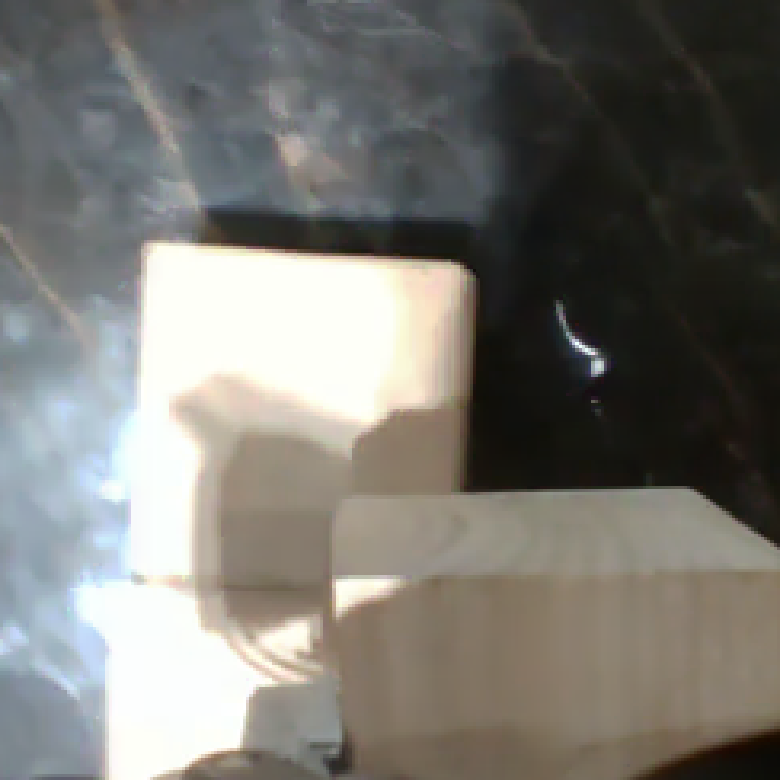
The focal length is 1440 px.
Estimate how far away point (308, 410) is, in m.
0.26
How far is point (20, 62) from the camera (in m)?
0.32
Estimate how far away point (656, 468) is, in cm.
31.8
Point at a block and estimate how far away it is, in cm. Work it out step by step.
Position in the image: (305, 350)
Opposite edges: (292, 588), (310, 256)
Size in the image = sqrt((310 - 292)**2 + (588 - 256)**2) = 332 px
Actual size ~ 6.1 cm
Distance from the camera = focal length * actual size / size in the image = 1440 * 6.1 / 332 = 26.5 cm
